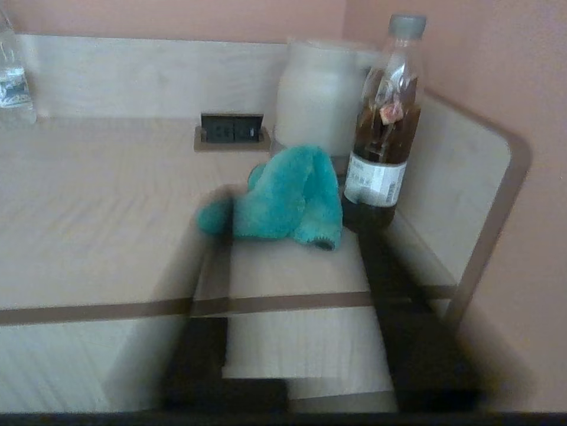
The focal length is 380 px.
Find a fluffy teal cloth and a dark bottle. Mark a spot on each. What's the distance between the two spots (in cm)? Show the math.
Fluffy teal cloth: pixel (290, 205), depth ~ 41.8 cm
Dark bottle: pixel (392, 92), depth ~ 37.0 cm
Offset in the image plane ~ 14.5 cm
Depth offset = 41.8 - 37.0 = 4.8 cm
Total distance = sqrt(offset in the image plane**2 + depth offset**2) = sqrt(14.5**2 + 4.8**2) = 15.3 cm
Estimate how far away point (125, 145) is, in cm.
65.6
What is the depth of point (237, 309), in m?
0.356
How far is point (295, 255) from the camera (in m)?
0.417
